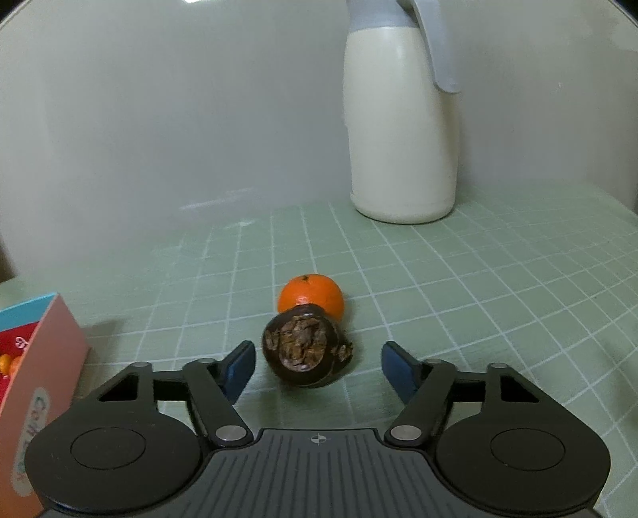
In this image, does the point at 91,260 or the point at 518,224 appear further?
the point at 91,260

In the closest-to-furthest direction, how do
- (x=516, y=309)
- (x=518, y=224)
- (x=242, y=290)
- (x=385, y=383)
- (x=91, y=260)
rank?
(x=385, y=383) → (x=516, y=309) → (x=242, y=290) → (x=518, y=224) → (x=91, y=260)

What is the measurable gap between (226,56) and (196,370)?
373mm

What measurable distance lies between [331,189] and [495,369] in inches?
13.74

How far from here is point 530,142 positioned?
0.375 metres

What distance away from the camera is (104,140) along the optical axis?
0.315 meters

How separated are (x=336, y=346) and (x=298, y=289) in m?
0.044

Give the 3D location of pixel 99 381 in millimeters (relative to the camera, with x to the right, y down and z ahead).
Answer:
(-158, 78, 163)

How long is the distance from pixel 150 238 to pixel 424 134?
36.5 centimetres

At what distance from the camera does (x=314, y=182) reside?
0.391 m

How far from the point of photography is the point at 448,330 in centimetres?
17.7

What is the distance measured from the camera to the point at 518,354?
14.9cm

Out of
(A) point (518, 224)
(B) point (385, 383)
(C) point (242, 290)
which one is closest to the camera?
(B) point (385, 383)

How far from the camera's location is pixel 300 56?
0.985ft

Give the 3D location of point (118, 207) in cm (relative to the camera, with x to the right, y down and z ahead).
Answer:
(-30.3, -10.3, 37.2)

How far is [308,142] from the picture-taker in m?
0.362

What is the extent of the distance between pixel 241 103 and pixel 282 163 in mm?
99

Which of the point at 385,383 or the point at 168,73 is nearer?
the point at 385,383

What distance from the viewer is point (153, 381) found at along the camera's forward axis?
8.0cm

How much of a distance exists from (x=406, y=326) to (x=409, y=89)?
203 mm

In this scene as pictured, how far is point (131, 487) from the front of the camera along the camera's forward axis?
37mm

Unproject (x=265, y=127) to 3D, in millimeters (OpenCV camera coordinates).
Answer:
(-67, -190, 346)
